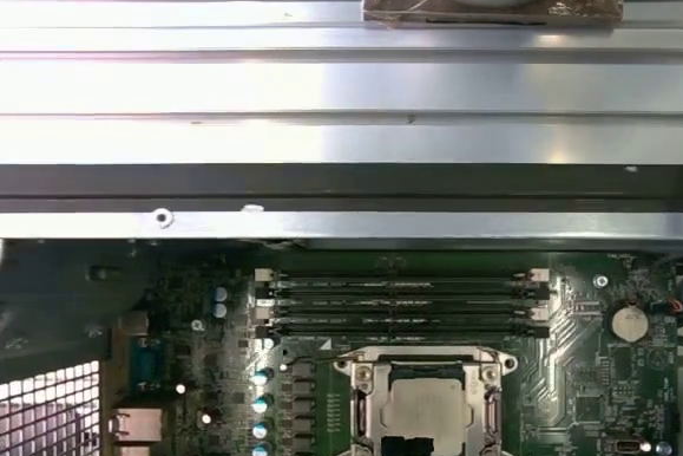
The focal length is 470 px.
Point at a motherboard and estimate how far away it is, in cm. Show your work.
Location: (284, 357)
Edges: (124, 400), (674, 384)
Apparent span = sqrt((674 - 124)**2 + (400 - 384)**2) = 550 px
Real span ~ 30.2 cm
Depth = focal length * real span / apparent span = 470 * 30.2 / 550 = 25.8 cm
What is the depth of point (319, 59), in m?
0.29
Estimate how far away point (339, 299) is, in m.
0.26
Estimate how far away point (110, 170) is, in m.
0.12
